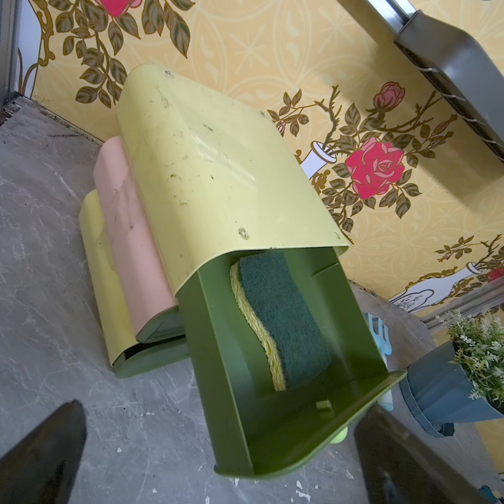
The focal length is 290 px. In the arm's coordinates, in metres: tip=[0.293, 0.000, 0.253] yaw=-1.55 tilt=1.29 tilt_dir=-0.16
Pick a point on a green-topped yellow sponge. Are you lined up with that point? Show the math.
Green-topped yellow sponge: at (286, 318)
Spot straight below the gripper: (61, 503)
Offset right in the picture ≈ 0.116 m
Offset up in the picture ≈ 0.111 m
Picture right, in the arm's axes = (cos(yaw), sin(yaw)) = (cos(-1.55), sin(-1.55)) = (0.021, -1.000)
Picture up, in the arm's axes = (-sin(yaw), cos(yaw)) = (1.000, 0.021)
Move = offset right × picture right + offset up × picture up = 0.116 × (0.021, -1.000) + 0.111 × (1.000, 0.021) = (0.113, -0.114) m
New position = tip + move = (0.293, 0.000) + (0.113, -0.114) = (0.406, -0.114) m
Length of the move = √(0.113² + (-0.114)²) = 0.161 m
Lined up (within 0.02 m)? 0.161 ≥ 0.02, so no
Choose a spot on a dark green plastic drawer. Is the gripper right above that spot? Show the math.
Dark green plastic drawer: at (215, 363)
Spot straight below the gripper: (61, 503)
Offset right in the picture ≈ 0.037 m
Offset up in the picture ≈ 0.050 m
Picture right, in the arm's axes = (cos(yaw), sin(yaw)) = (cos(-1.55), sin(-1.55)) = (0.021, -1.000)
Picture up, in the arm's axes = (-sin(yaw), cos(yaw)) = (1.000, 0.021)
Move = offset right × picture right + offset up × picture up = 0.037 × (0.021, -1.000) + 0.050 × (1.000, 0.021) = (0.051, -0.036) m
New position = tip + move = (0.293, 0.000) + (0.051, -0.036) = (0.344, -0.036) m
Length of the move = √(0.051² + (-0.036)²) = 0.062 m
Lined up (within 0.02 m)? 0.062 ≥ 0.02, so no
